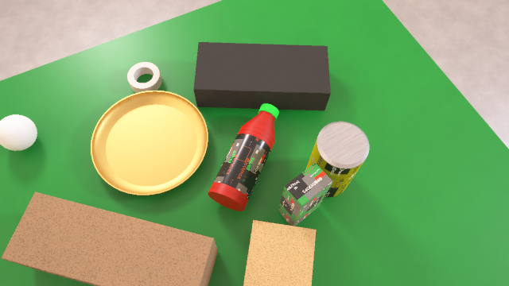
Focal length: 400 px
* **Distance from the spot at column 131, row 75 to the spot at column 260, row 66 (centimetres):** 21.3
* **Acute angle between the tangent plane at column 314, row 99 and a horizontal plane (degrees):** 90
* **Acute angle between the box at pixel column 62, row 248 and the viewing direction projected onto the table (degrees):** 78
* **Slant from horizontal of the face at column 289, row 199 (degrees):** 90
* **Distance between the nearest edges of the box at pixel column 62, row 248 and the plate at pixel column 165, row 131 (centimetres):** 4.3
